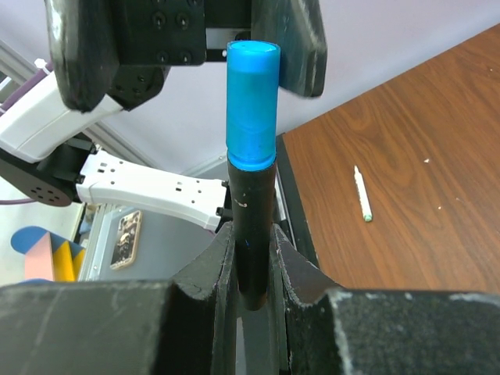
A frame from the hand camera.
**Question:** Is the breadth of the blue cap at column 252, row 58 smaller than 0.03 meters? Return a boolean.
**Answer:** True

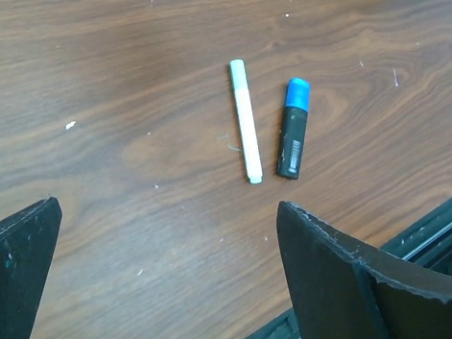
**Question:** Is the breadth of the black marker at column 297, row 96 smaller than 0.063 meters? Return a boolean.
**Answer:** True

